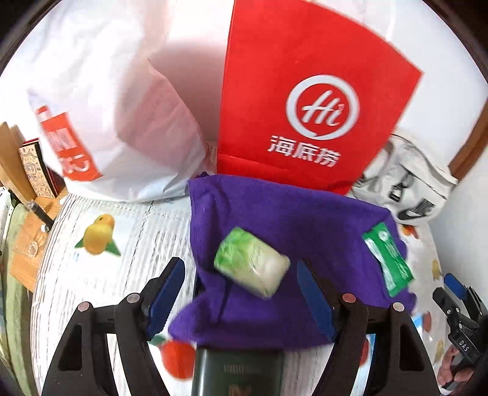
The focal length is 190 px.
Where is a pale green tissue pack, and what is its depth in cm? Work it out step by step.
Position in the image: (251, 265)
Opposite edges: (220, 243), (280, 282)
Size in pixels = √((280 − 220)² + (282 − 243)²) = 72 px
Actual size ≈ 8.0 cm
Distance from the camera = focal length × actual size / size in pixels = 190 × 8.0 / 72 = 21.1 cm
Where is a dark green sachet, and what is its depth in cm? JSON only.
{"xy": [387, 259], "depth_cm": 23.5}
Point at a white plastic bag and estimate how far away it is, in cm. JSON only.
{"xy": [106, 121], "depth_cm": 10.5}
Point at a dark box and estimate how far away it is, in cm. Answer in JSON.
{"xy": [238, 371], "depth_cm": 11.1}
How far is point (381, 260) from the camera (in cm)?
24.0
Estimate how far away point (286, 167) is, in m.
0.251
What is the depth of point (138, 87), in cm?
10.9
